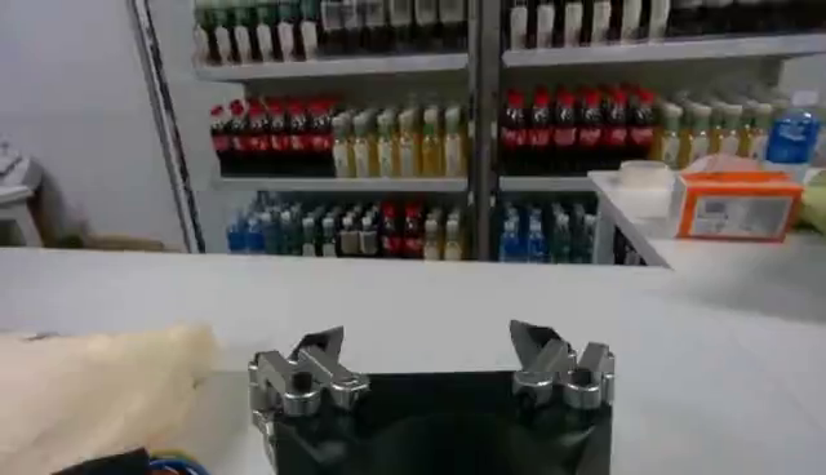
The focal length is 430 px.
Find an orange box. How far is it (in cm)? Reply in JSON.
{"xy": [729, 205], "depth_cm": 63.5}
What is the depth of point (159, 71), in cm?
127.4
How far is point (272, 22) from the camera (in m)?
1.313
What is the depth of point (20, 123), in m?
2.254
